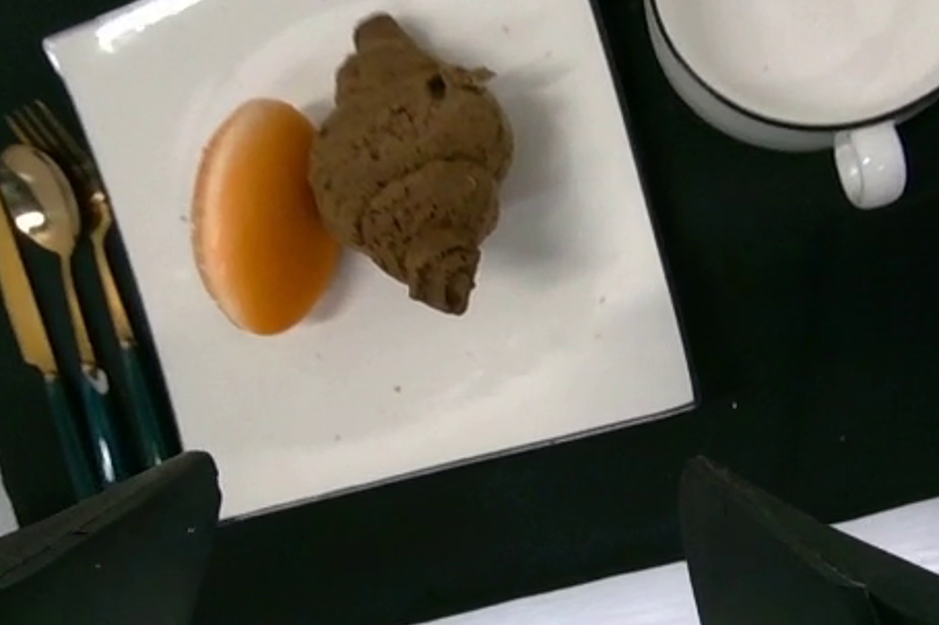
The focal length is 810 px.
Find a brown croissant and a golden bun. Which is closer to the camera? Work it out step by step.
Brown croissant: pixel (411, 157), depth ~ 25.4 cm
Golden bun: pixel (265, 215), depth ~ 28.5 cm
Compare the depths: 25.4 < 28.5
Answer: brown croissant
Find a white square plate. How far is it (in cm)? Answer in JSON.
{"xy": [564, 355], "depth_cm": 30.0}
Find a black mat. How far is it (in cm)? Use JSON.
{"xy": [832, 355], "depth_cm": 28.4}
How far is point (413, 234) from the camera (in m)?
0.247
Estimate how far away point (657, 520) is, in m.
0.306
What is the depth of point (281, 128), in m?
0.289
